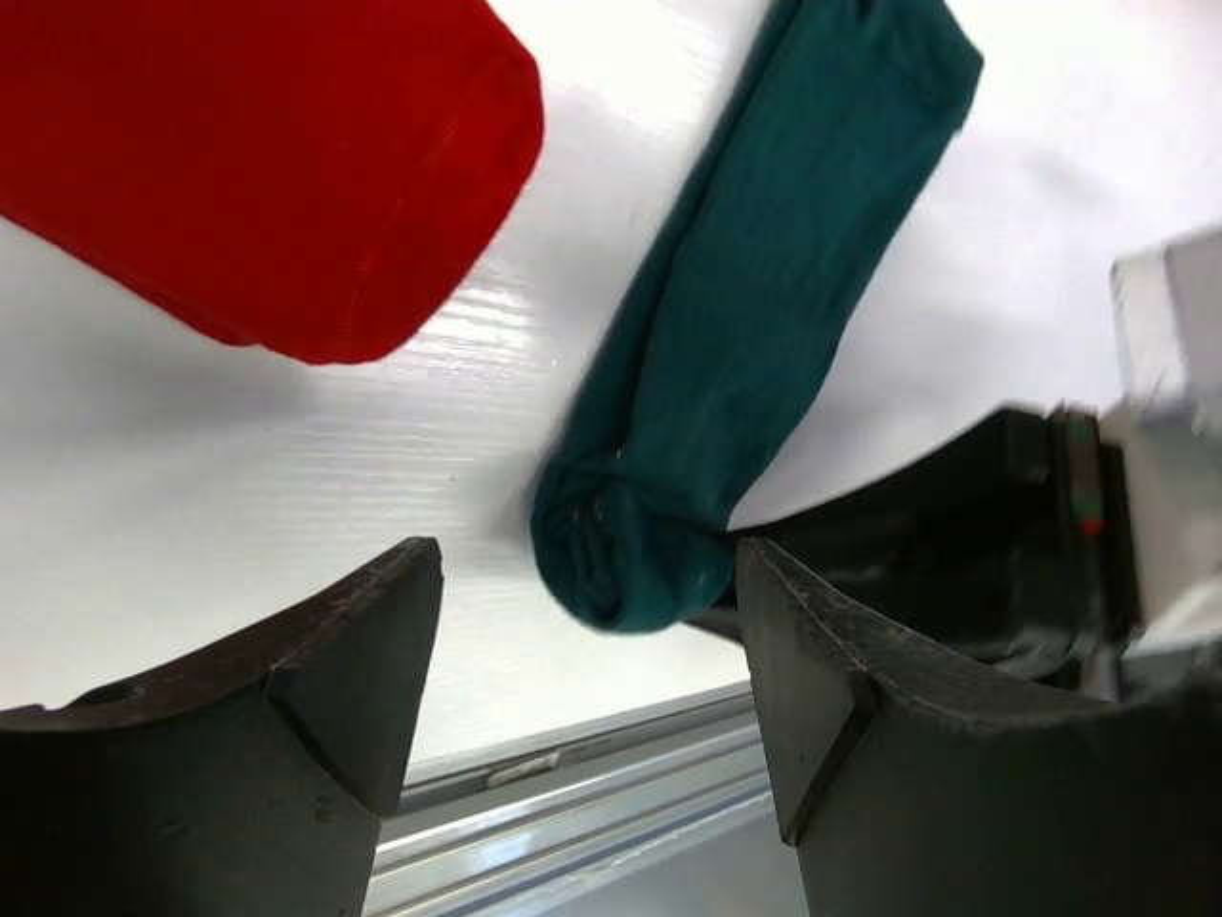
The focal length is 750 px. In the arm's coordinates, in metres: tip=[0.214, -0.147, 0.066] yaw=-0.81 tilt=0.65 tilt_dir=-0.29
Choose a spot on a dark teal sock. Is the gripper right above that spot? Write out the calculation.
Dark teal sock: pixel (711, 367)
Where the gripper would land: (461, 422)
Gap right in the image ~ 0.073 m
Gap up in the image ~ 0.000 m
Image right, in the arm's axes = (cos(yaw), sin(yaw)) = (cos(-0.81), sin(-0.81)) = (0.689, -0.724)
Image up, in the arm's axes = (-sin(yaw), cos(yaw)) = (0.724, 0.689)
Move = gap right * image right + gap up * image up = 0.073 * (0.689, -0.724) + 0.000 * (0.724, 0.689) = (0.050, -0.053) m
New position = tip + move = (0.214, -0.147) + (0.050, -0.053) = (0.264, -0.200) m
Length of the move = sqrt(0.050**2 + (-0.053)**2) = 0.073 m
Lined up (within 0.02 m)? 0.073 >= 0.02, so no
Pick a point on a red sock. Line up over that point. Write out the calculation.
Red sock: pixel (291, 170)
Where the gripper would land: (461, 422)
Gap right in the image ~ -0.029 m
Gap up in the image ~ 0.068 m
Image right, in the arm's axes = (cos(yaw), sin(yaw)) = (cos(-0.81), sin(-0.81)) = (0.689, -0.724)
Image up, in the arm's axes = (-sin(yaw), cos(yaw)) = (0.724, 0.689)
Move = gap right * image right + gap up * image up = -0.029 * (0.689, -0.724) + 0.068 * (0.724, 0.689) = (0.029, 0.068) m
New position = tip + move = (0.214, -0.147) + (0.029, 0.068) = (0.243, -0.079) m
Length of the move = sqrt(0.029**2 + 0.068**2) = 0.074 m
Lined up before the move (within 0.02 m)? 0.074 >= 0.02, so no
